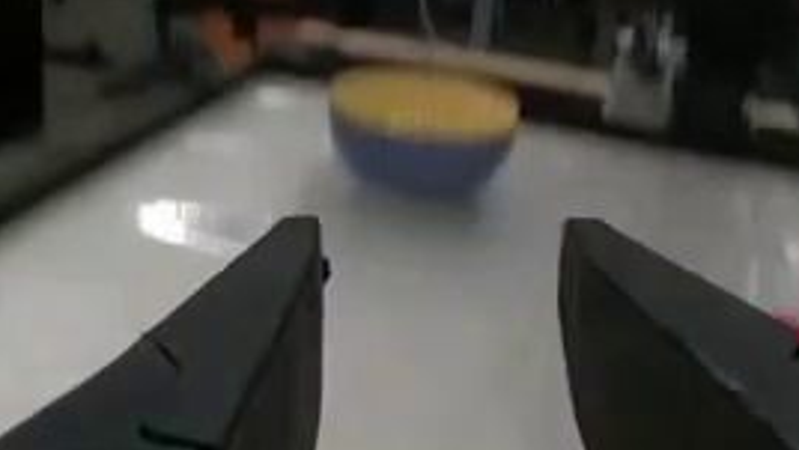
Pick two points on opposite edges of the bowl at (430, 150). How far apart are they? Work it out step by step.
Real size ≈ 10.9 cm
Edge pixels: (333, 120), (510, 146)
Size in the image = √((510 − 333)² + (146 − 120)²) = 179 px
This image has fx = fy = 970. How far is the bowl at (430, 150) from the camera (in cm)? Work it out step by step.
Depth = focal length × real size ÷ size in the image = 970 × 10.9 ÷ 179 = 59.1 cm
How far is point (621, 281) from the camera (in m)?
0.089
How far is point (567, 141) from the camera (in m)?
0.743
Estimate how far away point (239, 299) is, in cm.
8.2
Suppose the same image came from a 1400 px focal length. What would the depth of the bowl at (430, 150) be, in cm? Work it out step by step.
Depth = focal length × real size ÷ size in the image = 1400 × 10.9 ÷ 179 = 85.3 cm
